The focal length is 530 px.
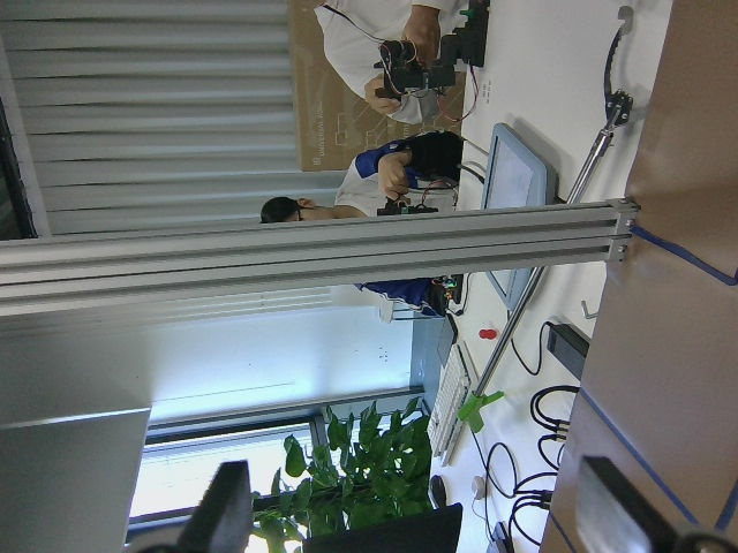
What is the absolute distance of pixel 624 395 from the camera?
62.8 centimetres

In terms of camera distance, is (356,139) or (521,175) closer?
(521,175)

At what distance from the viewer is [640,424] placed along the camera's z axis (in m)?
0.606

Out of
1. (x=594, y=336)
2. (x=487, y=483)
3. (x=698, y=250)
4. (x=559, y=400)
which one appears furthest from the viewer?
(x=487, y=483)

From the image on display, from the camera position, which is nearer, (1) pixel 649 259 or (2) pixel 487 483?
(1) pixel 649 259

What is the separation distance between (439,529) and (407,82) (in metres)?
0.941

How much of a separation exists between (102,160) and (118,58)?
1.927ft

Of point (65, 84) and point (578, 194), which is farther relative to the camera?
point (65, 84)

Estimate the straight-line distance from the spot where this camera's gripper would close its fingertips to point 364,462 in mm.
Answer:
3020

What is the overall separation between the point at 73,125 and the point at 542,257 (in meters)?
3.168

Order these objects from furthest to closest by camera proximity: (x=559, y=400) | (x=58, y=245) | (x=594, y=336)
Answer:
(x=559, y=400), (x=594, y=336), (x=58, y=245)

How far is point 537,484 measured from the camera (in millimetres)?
935

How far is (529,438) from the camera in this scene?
1031 millimetres

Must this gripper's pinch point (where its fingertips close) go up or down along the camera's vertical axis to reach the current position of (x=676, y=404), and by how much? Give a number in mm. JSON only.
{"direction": "down", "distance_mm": 75}

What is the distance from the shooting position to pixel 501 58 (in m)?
1.009

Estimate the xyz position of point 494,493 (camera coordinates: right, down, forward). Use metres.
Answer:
(0.272, 0.504, 1.220)

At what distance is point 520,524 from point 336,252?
0.772 metres

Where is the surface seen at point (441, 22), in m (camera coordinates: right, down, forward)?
(0.161, -0.614, 1.303)

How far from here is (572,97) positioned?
798mm

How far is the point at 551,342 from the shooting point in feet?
2.840

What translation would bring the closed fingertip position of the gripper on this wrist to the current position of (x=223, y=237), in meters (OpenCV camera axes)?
(-0.152, -0.093, 0.335)

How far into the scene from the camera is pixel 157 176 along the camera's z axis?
3193 millimetres

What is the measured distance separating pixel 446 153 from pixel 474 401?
769 mm

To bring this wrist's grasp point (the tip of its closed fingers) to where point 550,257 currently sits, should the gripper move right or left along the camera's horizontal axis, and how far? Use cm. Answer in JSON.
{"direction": "right", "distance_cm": 17.7}

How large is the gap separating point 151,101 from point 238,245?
9.577 ft

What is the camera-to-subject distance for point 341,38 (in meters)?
1.448

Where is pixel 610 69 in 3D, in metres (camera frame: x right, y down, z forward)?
(0.307, -0.267, 0.695)
